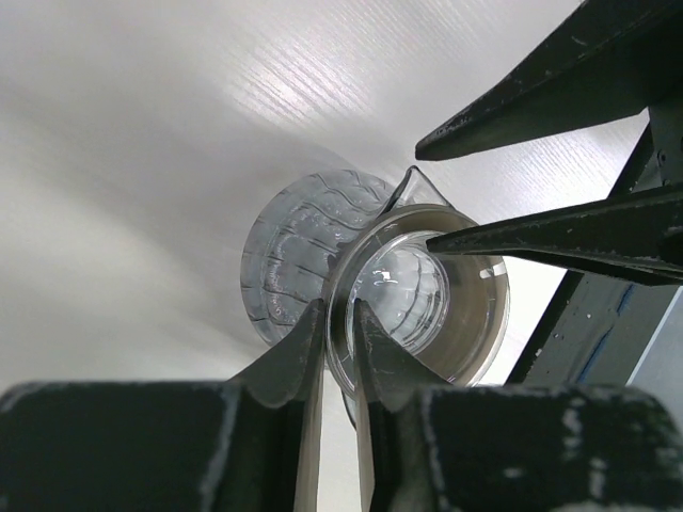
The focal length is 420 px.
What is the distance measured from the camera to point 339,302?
0.147 metres

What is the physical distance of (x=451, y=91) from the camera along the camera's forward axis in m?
0.258

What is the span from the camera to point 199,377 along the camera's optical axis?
0.227m

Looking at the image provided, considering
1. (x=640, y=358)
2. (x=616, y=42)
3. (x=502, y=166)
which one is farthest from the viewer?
(x=640, y=358)

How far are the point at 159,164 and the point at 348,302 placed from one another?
122 mm

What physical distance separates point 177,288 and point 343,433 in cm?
14.2

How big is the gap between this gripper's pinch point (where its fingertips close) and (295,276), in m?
0.052

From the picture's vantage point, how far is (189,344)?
22.2 centimetres

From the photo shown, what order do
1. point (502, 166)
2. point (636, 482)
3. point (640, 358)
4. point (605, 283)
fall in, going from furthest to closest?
1. point (640, 358)
2. point (605, 283)
3. point (502, 166)
4. point (636, 482)

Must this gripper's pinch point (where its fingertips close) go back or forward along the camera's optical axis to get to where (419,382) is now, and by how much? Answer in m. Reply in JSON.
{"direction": "back", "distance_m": 0.072}

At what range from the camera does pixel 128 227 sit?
201 millimetres

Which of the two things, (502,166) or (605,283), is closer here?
(502,166)

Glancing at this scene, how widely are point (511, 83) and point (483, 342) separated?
99 millimetres

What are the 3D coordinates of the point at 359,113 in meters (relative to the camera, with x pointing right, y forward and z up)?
(0.008, 0.237, 0.083)

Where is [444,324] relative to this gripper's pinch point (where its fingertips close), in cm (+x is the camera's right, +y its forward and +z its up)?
(4.4, 2.6, -1.0)

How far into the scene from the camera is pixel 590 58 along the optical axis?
104 millimetres

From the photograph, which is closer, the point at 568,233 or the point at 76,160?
the point at 568,233

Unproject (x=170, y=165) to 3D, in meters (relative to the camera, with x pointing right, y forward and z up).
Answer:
(-0.086, 0.203, 0.046)

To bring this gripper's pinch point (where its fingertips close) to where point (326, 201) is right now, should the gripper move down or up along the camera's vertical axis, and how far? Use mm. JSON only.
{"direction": "up", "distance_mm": 48}

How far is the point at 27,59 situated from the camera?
17.5 cm

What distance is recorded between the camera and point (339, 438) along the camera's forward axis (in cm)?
27.1

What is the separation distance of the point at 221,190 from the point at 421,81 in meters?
0.134

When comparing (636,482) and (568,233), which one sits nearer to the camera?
(636,482)

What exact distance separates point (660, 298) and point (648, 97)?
32.5 centimetres

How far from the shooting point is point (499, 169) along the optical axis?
0.283 metres

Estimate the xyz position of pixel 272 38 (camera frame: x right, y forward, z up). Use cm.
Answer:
(-3.7, 21.2, 11.3)

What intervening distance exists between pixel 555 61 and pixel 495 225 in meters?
0.048
